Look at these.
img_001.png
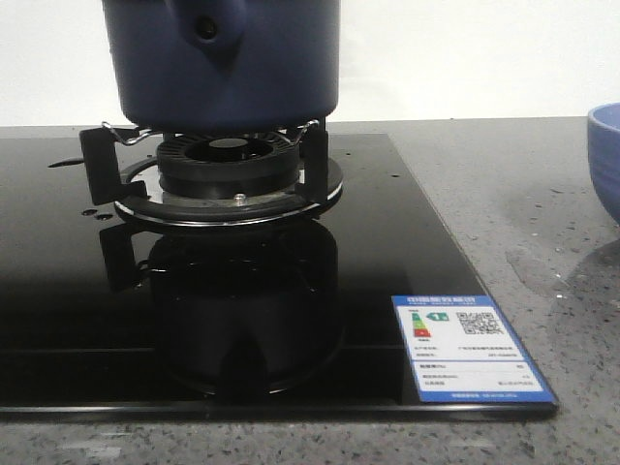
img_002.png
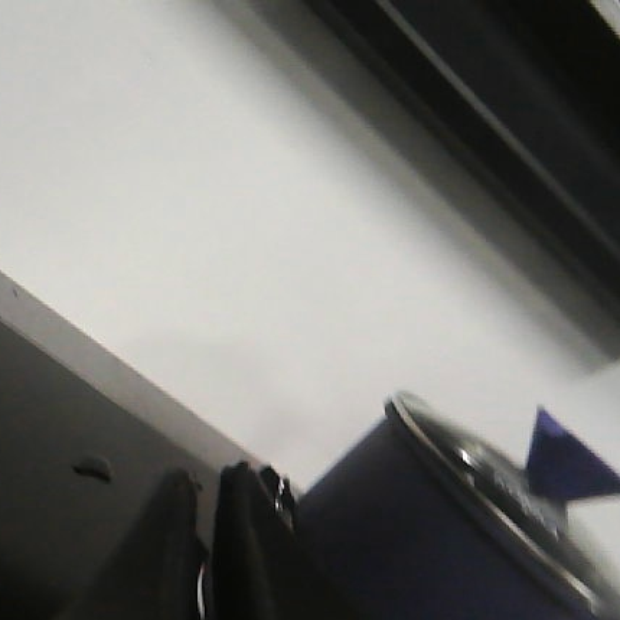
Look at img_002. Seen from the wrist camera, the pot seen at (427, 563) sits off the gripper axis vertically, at 13cm down.
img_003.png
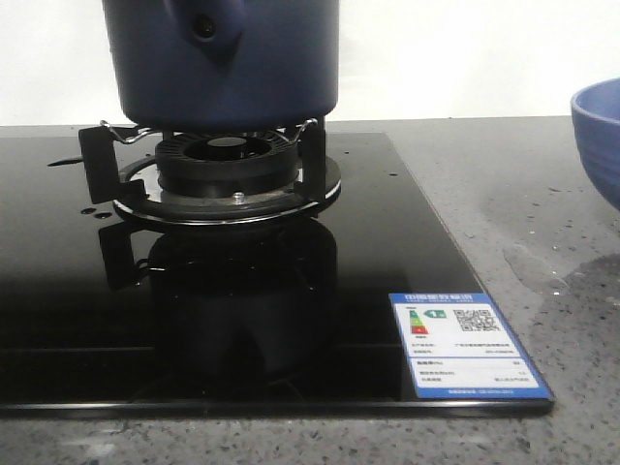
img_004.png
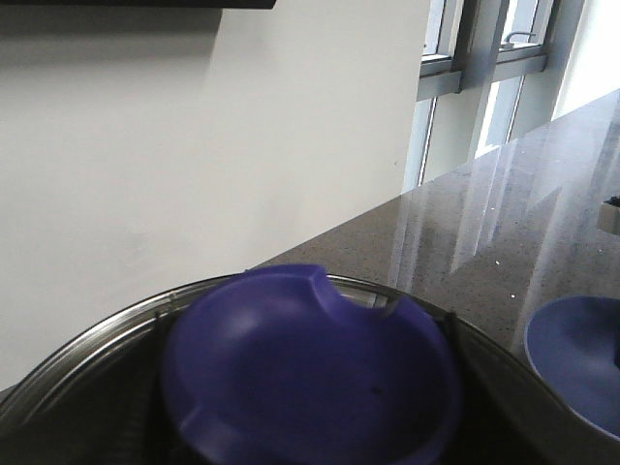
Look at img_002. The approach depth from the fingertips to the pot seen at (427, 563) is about 15cm.
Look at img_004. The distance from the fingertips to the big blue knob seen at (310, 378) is 3cm.
